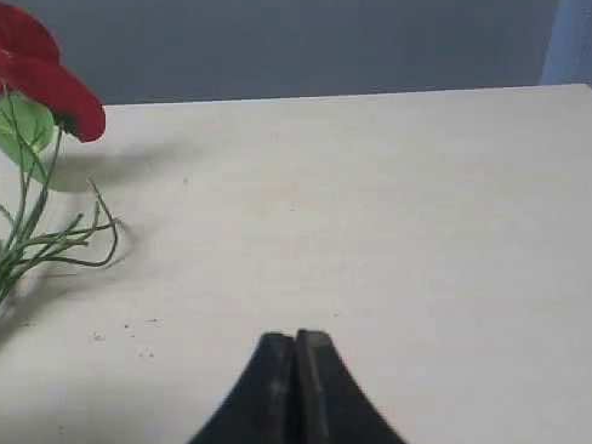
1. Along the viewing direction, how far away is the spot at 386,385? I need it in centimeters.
I'd say 33.6 centimeters.
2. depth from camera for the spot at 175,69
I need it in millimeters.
About 854 millimeters.
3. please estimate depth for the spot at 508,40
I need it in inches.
34.8 inches, roughly.
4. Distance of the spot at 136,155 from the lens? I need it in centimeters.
Roughly 56.7 centimeters.
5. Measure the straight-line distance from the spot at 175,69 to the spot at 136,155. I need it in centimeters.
approx 32.7 centimeters
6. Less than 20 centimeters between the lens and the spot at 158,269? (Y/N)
N
